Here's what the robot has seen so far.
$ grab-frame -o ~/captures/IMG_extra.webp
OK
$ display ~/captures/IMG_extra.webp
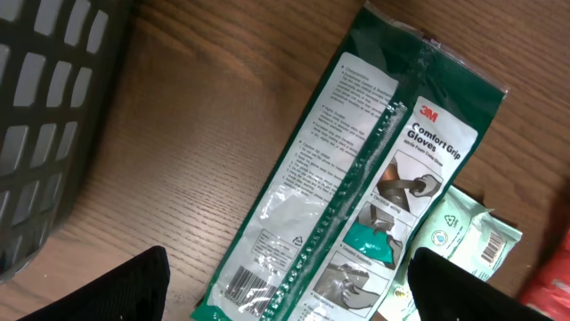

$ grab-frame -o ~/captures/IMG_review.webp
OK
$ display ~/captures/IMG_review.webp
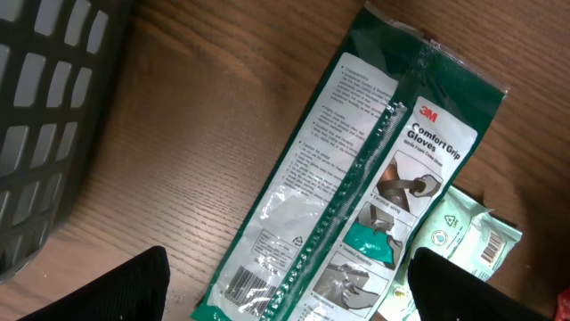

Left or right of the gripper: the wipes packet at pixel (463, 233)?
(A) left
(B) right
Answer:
B
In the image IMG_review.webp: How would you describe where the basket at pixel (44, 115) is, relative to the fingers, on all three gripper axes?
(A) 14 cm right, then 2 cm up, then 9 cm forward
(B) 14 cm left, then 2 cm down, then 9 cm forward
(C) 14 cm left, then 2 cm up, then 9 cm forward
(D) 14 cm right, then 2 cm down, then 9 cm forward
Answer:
C
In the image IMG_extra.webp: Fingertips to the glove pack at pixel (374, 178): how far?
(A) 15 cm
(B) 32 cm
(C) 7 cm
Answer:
A
